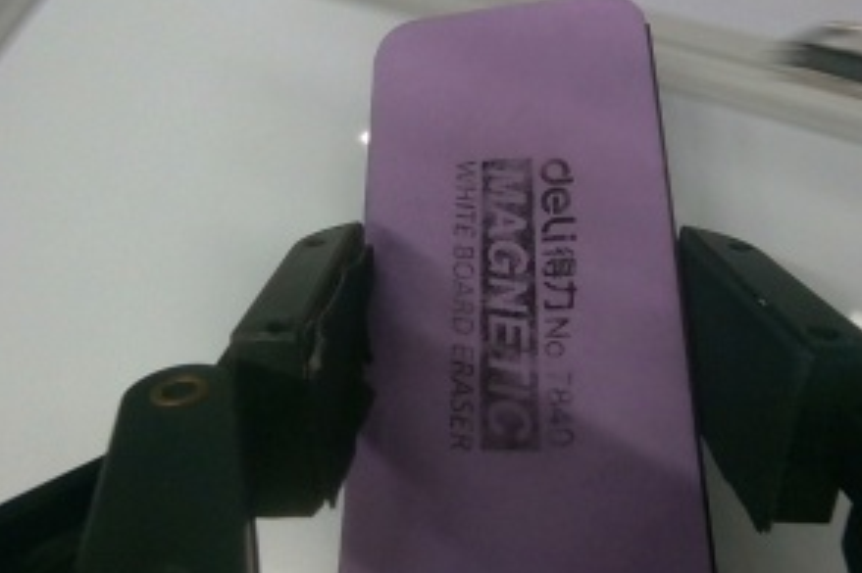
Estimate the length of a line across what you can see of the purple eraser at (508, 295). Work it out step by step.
True span ≈ 4.1 cm
Edges: (375, 295), (678, 295)
Apparent span = 678 − 375 = 303 px
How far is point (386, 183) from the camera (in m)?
0.096
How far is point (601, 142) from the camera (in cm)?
9.1
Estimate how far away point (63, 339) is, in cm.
14.7
